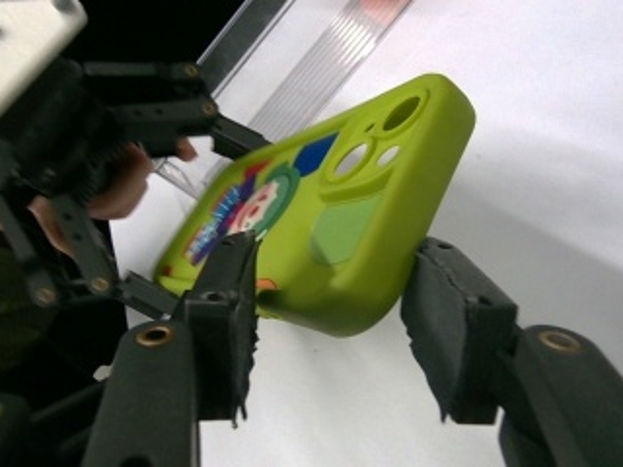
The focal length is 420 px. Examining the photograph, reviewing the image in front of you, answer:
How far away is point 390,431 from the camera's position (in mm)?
173

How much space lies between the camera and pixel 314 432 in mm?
196

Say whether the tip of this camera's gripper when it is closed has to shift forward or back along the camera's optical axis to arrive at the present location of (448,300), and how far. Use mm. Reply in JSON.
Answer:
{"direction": "back", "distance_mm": 35}

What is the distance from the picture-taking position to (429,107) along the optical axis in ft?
0.32

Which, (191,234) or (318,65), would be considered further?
(318,65)

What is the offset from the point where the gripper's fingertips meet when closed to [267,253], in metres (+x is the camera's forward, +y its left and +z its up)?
(0.015, 0.016, 0.000)

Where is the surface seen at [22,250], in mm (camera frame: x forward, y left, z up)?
(175, 125, -7)

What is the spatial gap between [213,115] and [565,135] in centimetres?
15.9

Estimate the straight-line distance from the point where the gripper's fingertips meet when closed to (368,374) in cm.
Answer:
10.1

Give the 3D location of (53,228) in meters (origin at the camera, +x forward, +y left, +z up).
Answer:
(0.189, 0.119, 0.002)

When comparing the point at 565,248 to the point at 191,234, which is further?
the point at 191,234

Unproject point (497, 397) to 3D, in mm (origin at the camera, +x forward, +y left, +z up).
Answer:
(74, -32, -28)

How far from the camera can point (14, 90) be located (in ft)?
0.47

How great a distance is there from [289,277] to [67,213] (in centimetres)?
13.0

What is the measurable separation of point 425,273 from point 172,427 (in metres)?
0.06

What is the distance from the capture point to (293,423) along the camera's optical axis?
0.678 feet

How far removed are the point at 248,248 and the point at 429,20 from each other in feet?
0.91

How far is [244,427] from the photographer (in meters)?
0.23

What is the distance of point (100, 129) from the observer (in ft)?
0.63

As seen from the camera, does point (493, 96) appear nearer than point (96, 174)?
No

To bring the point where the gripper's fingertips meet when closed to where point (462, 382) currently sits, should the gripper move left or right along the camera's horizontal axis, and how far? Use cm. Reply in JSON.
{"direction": "right", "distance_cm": 2.3}

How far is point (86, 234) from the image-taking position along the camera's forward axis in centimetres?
18.0

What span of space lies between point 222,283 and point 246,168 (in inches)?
5.16

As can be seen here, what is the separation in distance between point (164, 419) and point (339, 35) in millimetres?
390

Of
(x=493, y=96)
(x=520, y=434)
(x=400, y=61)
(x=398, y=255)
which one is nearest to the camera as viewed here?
(x=520, y=434)

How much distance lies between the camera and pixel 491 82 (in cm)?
23.3

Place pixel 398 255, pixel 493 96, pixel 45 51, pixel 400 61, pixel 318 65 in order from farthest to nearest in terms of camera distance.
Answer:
pixel 318 65 > pixel 400 61 > pixel 493 96 > pixel 45 51 > pixel 398 255
